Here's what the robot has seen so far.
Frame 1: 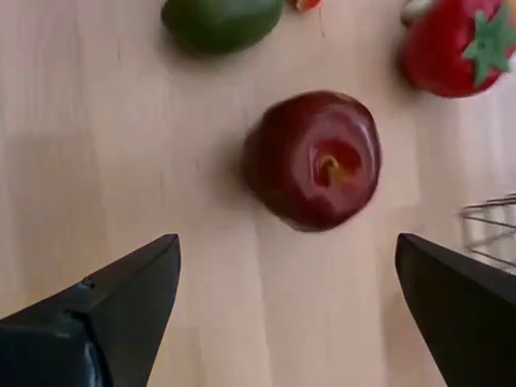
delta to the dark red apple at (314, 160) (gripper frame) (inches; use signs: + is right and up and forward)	(+0.7, +0.5, +2.6)
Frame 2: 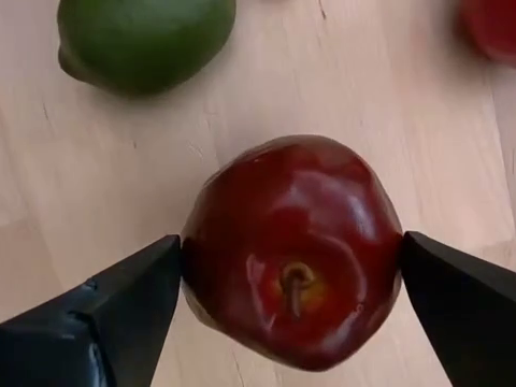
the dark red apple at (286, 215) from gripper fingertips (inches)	0.8
